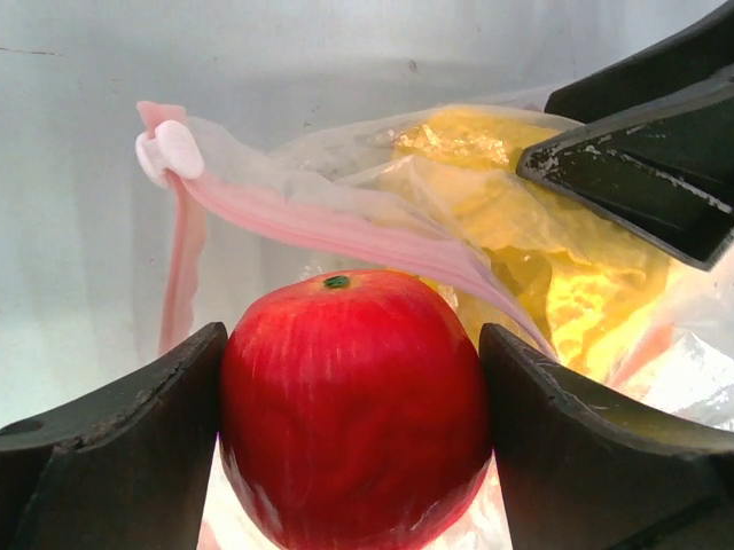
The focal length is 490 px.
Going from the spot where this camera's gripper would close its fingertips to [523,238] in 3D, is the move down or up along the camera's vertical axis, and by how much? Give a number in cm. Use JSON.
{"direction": "up", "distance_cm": 3.1}

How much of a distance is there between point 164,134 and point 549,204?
15.0 centimetres

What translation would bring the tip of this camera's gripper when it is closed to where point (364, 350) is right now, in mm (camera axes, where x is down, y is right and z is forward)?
(-1, 2, -40)

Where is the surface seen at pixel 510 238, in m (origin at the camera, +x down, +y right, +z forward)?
(-0.013, 0.052, 0.178)

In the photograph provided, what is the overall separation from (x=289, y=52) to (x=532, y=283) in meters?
0.141

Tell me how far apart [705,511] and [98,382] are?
0.640ft

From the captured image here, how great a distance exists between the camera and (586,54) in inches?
11.36

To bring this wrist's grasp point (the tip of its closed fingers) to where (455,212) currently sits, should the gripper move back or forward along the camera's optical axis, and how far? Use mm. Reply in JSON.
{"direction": "forward", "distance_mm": 41}

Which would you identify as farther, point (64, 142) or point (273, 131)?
point (273, 131)

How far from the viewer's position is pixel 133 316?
19.2cm

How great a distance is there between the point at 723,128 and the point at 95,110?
0.218 meters

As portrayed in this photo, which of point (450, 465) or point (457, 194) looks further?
point (457, 194)

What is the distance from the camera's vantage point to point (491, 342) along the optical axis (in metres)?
0.134

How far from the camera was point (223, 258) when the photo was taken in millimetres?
206

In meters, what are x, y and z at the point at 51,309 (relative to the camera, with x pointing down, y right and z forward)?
(0.013, -0.116, 0.180)

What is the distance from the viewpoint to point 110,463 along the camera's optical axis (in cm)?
7.4

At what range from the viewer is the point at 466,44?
0.826 feet

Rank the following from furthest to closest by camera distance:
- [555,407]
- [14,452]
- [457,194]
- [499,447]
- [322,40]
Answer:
[322,40] → [457,194] → [499,447] → [555,407] → [14,452]

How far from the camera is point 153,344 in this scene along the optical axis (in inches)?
7.72

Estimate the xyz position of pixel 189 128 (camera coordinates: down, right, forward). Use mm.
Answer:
(-58, -70, 195)

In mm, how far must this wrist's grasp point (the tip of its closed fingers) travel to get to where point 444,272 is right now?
46

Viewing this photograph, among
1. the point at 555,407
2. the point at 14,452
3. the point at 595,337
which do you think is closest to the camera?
the point at 14,452

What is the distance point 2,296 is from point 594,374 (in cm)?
21.2

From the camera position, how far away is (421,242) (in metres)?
0.188

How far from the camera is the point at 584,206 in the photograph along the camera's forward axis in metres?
0.189

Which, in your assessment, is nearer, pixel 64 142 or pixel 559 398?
pixel 559 398

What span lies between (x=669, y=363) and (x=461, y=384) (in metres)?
0.174
